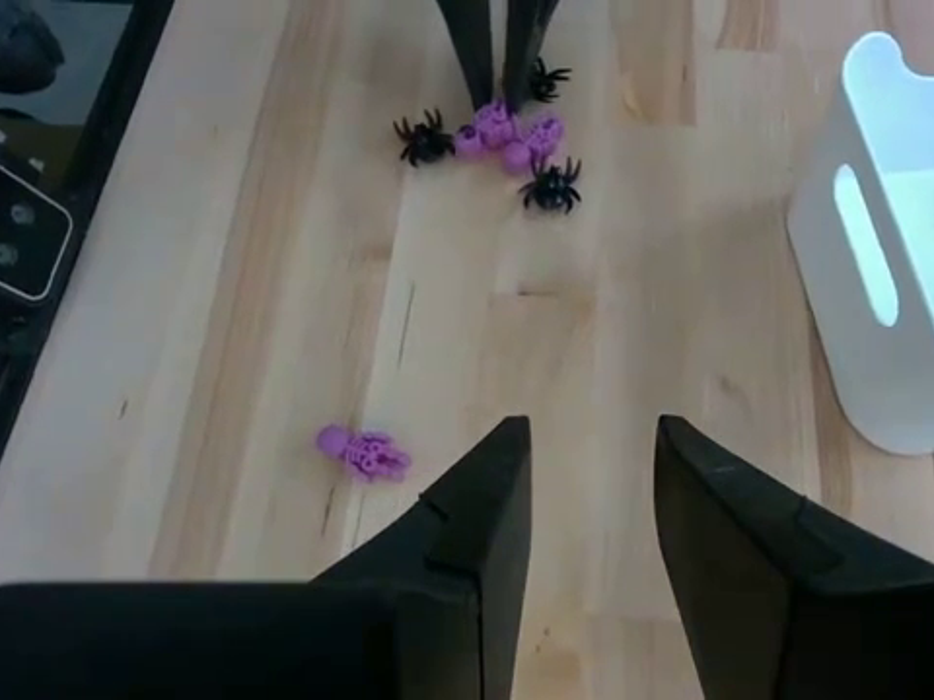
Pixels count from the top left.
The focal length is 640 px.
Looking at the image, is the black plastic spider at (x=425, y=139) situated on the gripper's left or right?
left
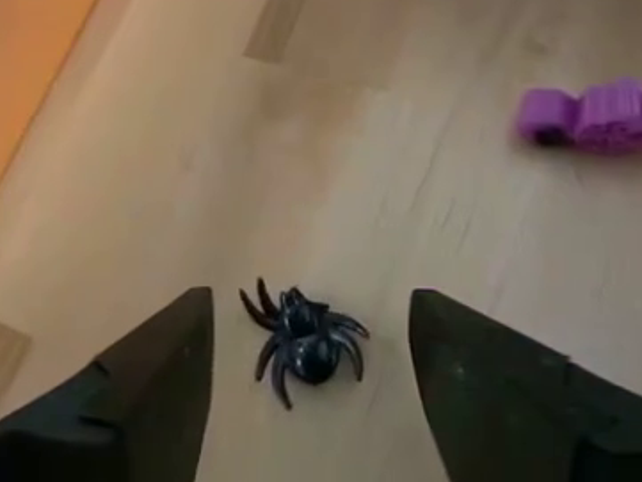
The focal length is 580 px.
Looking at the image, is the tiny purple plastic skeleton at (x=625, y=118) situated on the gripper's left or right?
right
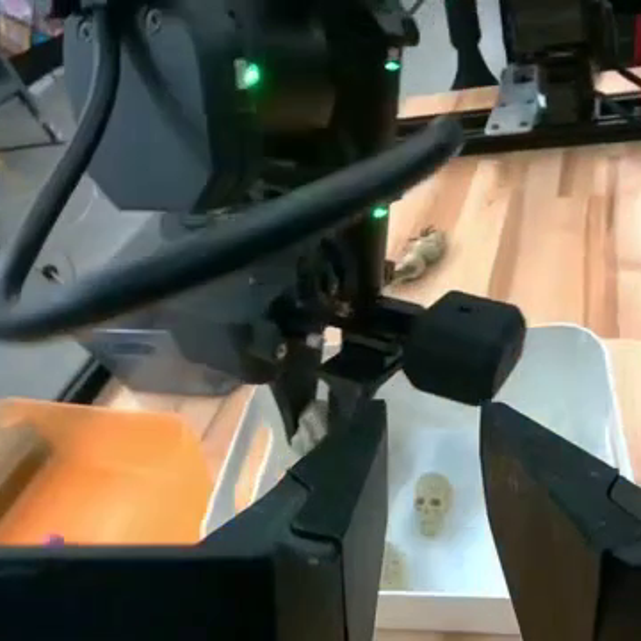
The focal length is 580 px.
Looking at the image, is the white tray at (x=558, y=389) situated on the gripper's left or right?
right
